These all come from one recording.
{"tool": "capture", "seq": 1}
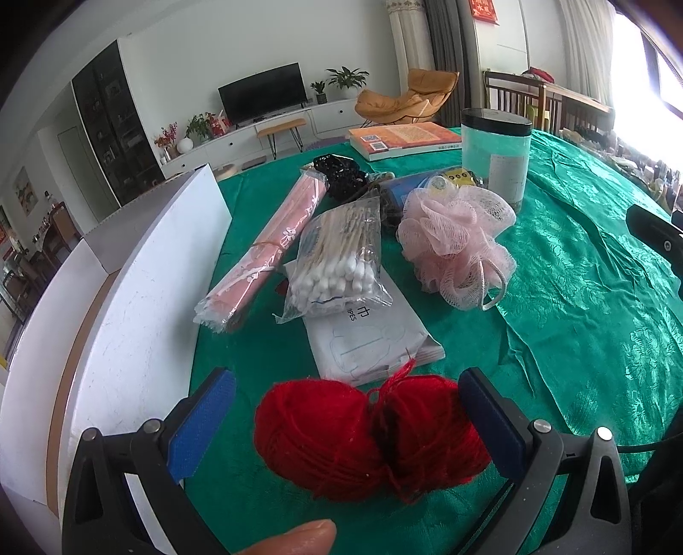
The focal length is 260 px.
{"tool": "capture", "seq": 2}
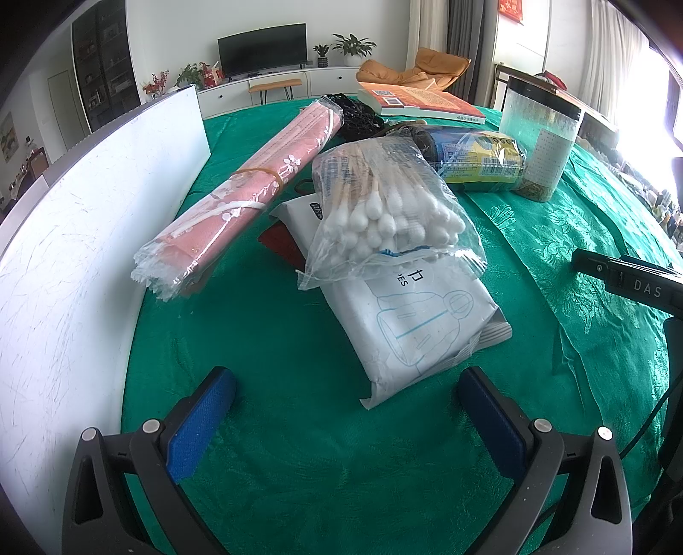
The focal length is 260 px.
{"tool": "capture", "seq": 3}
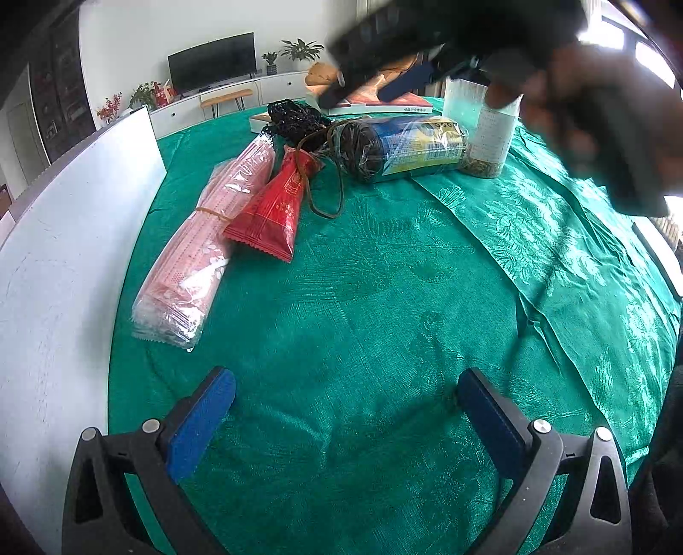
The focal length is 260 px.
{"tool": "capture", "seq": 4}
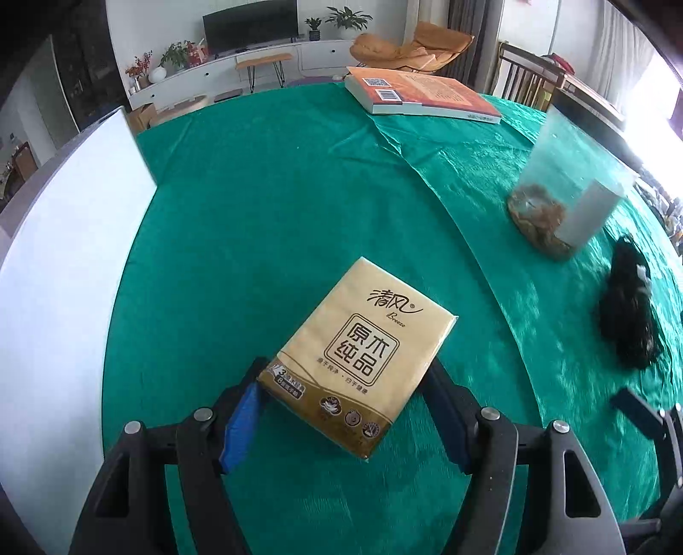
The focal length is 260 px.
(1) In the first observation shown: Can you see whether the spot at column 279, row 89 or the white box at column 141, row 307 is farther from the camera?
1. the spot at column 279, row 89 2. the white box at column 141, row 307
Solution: 1. the spot at column 279, row 89
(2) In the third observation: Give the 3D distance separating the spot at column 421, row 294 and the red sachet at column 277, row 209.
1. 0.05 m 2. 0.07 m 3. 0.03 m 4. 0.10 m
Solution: 4. 0.10 m
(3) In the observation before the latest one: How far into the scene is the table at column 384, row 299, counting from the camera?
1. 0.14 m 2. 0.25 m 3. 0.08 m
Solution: 1. 0.14 m
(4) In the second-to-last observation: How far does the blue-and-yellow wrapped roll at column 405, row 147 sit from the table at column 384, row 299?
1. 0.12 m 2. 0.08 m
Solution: 1. 0.12 m
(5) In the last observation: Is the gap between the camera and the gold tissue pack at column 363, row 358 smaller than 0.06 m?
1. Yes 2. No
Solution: 2. No
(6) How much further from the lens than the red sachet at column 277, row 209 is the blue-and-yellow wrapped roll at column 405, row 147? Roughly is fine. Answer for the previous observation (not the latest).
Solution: 0.03 m
